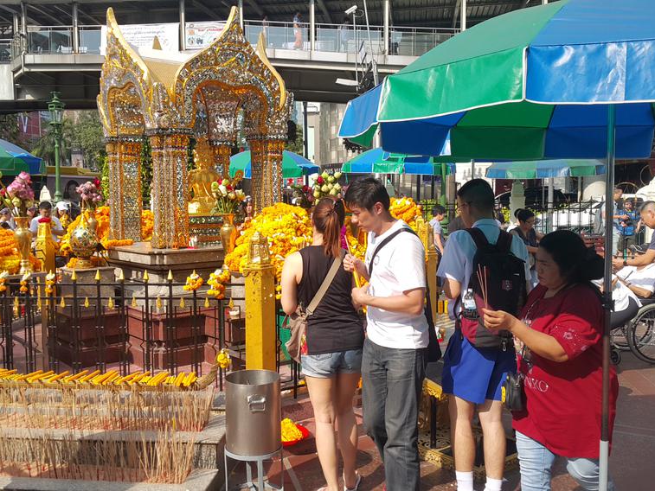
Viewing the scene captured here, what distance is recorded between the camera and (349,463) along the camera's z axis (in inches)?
151

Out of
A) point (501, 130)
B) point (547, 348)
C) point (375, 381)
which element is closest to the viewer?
point (547, 348)

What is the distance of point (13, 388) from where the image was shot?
4547 millimetres

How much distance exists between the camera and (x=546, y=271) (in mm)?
2812

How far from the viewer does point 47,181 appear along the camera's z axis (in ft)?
120

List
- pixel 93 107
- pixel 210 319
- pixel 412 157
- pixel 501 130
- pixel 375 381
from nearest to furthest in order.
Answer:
1. pixel 375 381
2. pixel 501 130
3. pixel 412 157
4. pixel 210 319
5. pixel 93 107

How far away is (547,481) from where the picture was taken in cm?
287

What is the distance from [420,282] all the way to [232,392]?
4.50 ft

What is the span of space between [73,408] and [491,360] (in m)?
2.91

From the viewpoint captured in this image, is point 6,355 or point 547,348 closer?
point 547,348

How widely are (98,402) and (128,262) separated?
528cm

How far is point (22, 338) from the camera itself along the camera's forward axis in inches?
337

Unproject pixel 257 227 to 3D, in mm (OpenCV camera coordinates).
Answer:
(-777, -197, 6787)

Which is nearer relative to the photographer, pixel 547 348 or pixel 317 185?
pixel 547 348

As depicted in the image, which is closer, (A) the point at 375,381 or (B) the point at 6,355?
(A) the point at 375,381

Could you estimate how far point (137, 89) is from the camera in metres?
9.17

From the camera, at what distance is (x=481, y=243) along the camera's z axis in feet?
11.4

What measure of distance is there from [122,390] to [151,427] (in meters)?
0.38

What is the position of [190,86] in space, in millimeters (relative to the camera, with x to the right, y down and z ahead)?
(-1984, -2322, 8917)

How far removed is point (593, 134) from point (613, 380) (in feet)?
8.90

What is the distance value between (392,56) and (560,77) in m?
26.1

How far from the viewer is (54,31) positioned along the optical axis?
27.8 metres

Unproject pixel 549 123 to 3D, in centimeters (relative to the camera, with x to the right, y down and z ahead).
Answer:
(181, -100, 486)
